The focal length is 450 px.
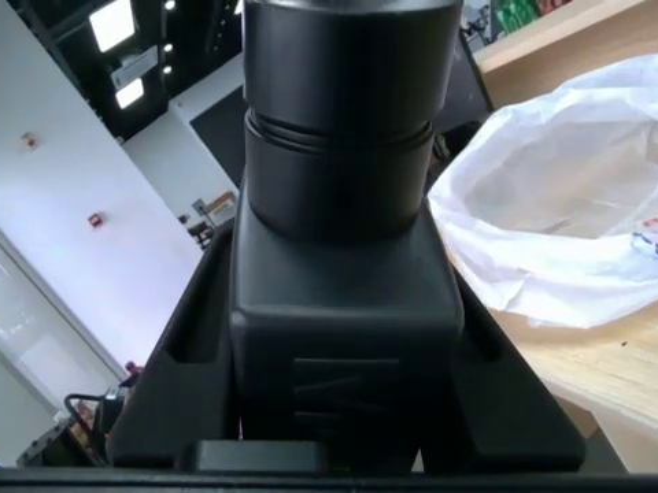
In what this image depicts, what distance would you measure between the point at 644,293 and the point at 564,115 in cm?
24.3

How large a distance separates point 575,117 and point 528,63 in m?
0.363

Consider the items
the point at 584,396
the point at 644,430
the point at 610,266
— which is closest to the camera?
the point at 644,430

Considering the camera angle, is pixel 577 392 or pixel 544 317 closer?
pixel 577 392

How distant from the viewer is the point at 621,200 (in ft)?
1.737

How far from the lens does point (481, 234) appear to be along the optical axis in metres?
0.490

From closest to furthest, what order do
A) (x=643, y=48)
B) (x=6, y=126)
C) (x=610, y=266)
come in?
(x=610, y=266) → (x=643, y=48) → (x=6, y=126)

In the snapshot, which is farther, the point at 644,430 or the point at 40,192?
the point at 40,192

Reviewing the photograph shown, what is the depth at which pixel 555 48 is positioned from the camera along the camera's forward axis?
0.778 metres

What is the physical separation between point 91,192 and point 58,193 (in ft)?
0.737

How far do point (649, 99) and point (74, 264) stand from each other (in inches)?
132.39

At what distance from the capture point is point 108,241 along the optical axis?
3110 millimetres

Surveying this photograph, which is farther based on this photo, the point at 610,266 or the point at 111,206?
the point at 111,206

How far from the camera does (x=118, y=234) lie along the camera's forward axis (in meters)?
3.125

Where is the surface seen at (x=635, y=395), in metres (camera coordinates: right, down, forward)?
(0.213, 0.104, 0.333)

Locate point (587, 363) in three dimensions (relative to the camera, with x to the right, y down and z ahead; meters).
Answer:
(0.206, 0.094, 0.378)

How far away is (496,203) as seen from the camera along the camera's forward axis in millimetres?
555

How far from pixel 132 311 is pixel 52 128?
1410 millimetres

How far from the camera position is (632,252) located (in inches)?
15.80

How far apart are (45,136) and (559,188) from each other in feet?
10.858

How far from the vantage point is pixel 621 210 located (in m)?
0.518

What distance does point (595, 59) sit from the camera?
745 mm

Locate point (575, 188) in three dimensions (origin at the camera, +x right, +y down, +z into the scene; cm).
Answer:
(30.1, -7.2, 57.9)
